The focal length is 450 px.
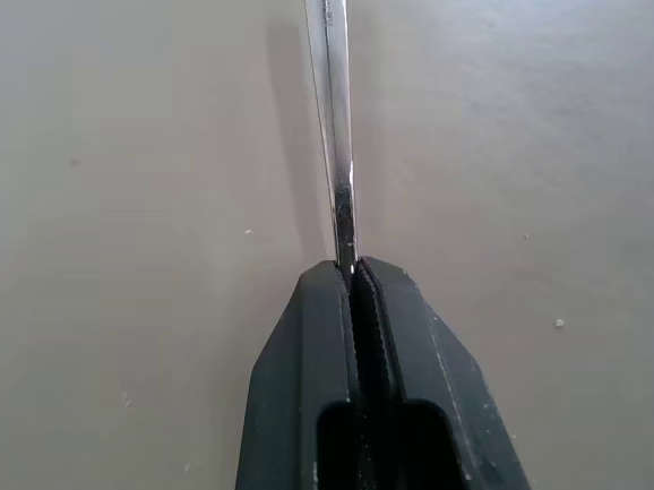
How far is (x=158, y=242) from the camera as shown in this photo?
11.3 centimetres

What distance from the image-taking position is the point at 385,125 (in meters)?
0.125

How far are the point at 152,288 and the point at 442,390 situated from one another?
0.249 ft

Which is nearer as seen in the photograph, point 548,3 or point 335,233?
point 335,233

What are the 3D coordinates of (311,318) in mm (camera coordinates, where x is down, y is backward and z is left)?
(12, -72, 2)

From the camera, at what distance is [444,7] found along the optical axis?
0.147 m

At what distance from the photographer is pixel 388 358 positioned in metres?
0.066

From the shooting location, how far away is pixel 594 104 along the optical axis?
127mm

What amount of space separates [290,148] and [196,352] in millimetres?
59

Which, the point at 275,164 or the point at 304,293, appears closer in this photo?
the point at 304,293

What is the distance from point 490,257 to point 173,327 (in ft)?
0.255

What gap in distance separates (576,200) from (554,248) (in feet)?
0.052

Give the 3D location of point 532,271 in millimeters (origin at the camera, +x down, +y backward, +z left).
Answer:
(6, -108, -50)

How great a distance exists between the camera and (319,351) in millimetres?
66

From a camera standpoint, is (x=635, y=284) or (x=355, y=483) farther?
(x=635, y=284)

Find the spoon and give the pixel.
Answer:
[330,108]

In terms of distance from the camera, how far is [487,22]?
0.469 ft

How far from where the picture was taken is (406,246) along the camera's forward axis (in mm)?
111
